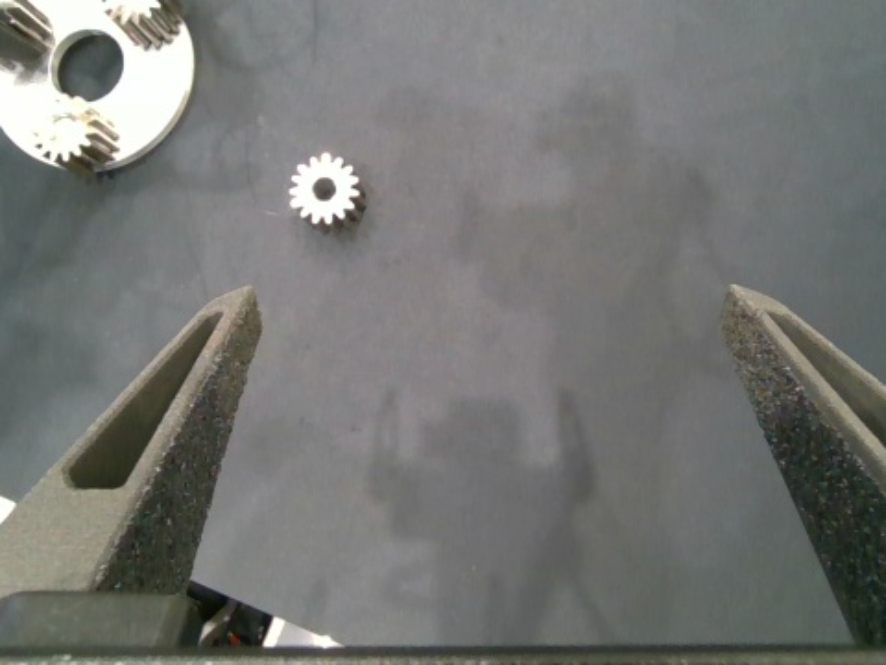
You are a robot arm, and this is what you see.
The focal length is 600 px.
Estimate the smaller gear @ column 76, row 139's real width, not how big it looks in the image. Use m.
~0.045 metres.
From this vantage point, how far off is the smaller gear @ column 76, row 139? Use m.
~0.369 metres.
